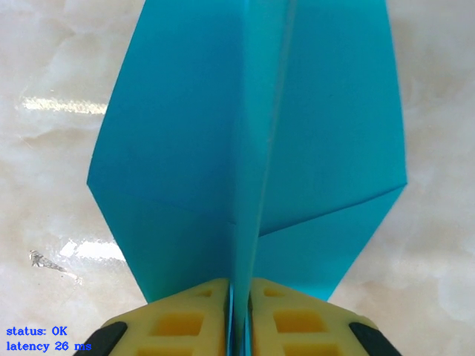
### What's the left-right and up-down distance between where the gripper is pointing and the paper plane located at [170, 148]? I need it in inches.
left: 0.9 in / up: 1.6 in

